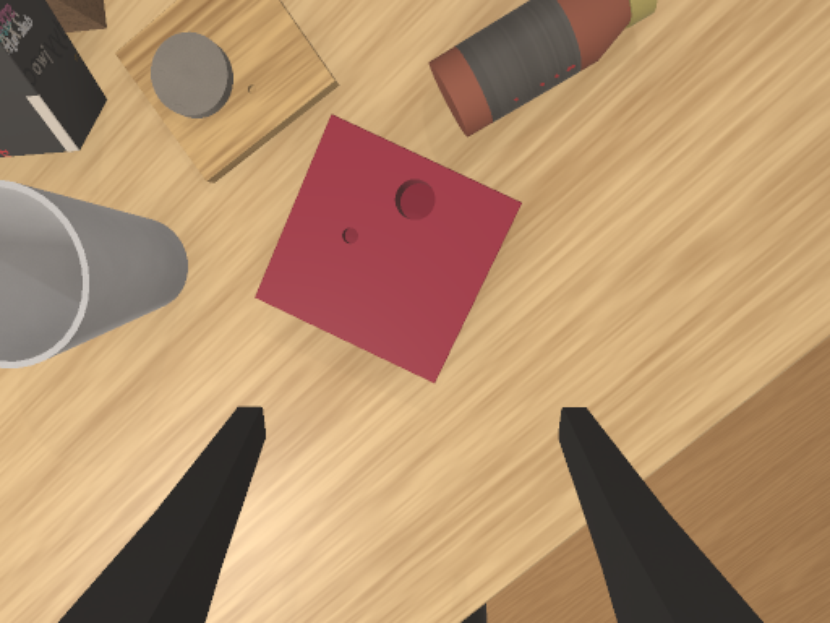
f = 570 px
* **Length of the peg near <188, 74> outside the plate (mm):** 8 mm
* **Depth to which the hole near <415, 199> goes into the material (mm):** 24 mm
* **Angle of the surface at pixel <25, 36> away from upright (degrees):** 0 degrees
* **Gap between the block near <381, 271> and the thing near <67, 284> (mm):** 53 mm
